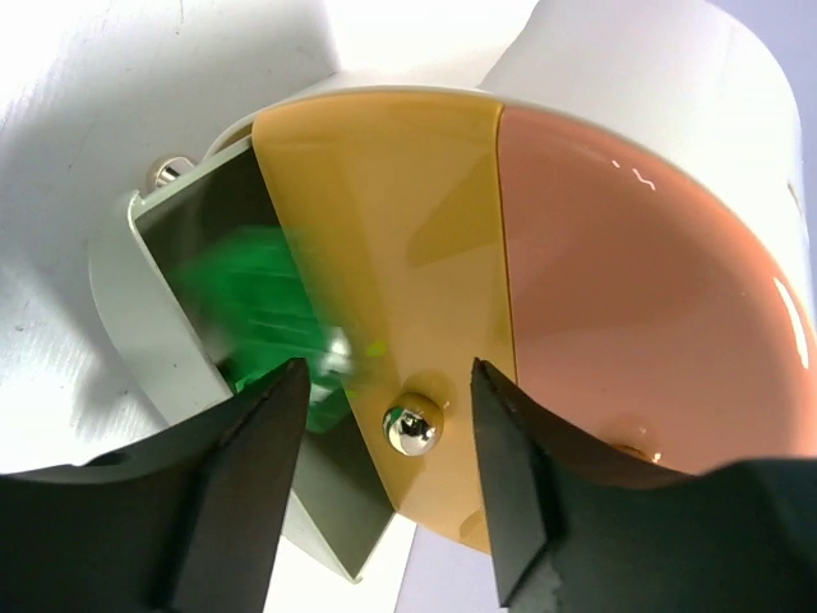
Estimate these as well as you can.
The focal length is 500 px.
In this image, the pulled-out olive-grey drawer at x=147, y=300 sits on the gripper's left.
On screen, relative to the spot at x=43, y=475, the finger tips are higher.
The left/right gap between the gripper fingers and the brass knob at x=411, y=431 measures 0.7 cm right.
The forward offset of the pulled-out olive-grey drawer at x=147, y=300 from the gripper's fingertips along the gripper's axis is 1.6 cm.
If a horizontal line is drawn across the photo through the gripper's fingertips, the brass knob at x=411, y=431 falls below it.
